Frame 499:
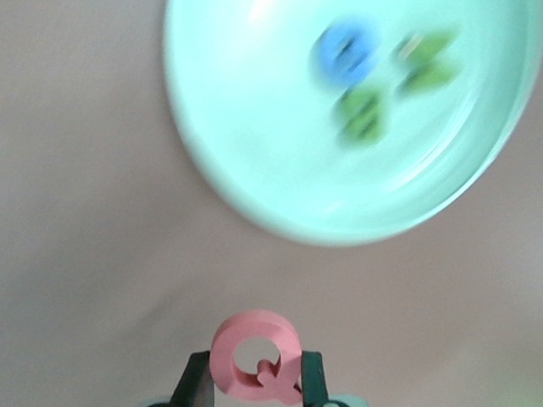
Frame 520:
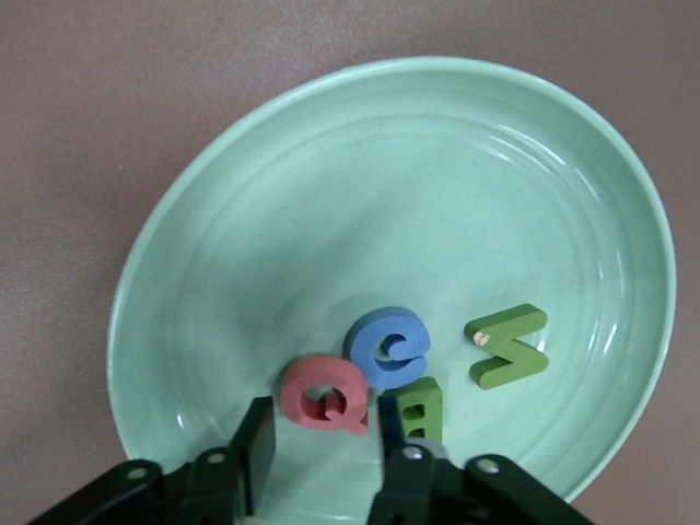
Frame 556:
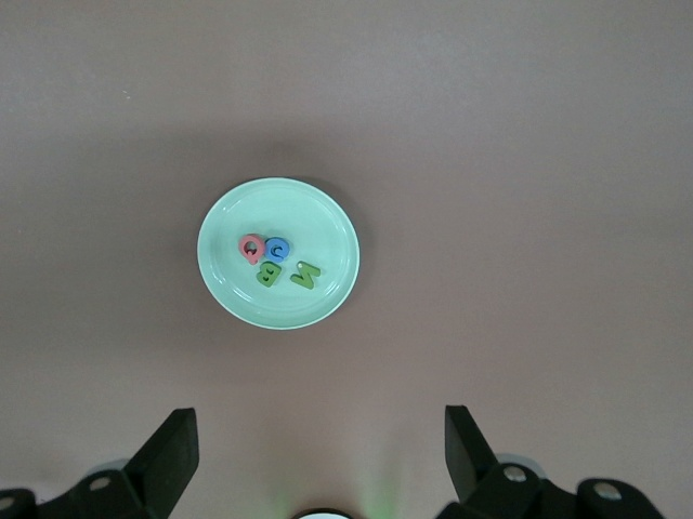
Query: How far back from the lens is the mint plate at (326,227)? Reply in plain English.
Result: From where the picture was taken, the mint plate at (326,227) is about 522 millimeters away.
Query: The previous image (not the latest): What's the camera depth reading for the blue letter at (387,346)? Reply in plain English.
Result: Looking through the camera, the blue letter at (387,346) is about 156 millimeters away.
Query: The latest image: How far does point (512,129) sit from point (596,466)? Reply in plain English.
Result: Measured point to point, point (596,466) and point (512,129) are 562 millimeters apart.
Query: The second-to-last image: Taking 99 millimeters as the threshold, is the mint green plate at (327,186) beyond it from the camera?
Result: Yes.
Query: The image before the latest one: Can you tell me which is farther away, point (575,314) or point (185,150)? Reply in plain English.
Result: Comparing point (575,314) with point (185,150), the object at greater depth is point (575,314).
